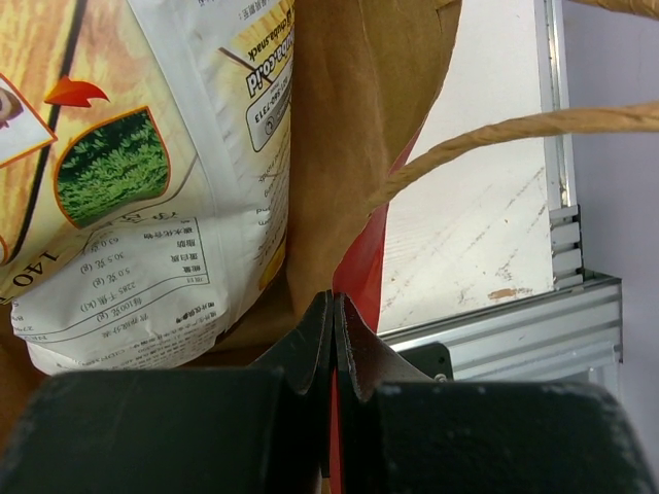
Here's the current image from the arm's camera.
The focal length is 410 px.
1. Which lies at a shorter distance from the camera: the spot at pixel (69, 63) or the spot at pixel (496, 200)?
spot at pixel (69, 63)
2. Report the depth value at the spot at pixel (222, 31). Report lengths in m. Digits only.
0.108
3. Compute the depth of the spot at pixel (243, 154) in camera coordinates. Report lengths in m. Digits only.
0.133
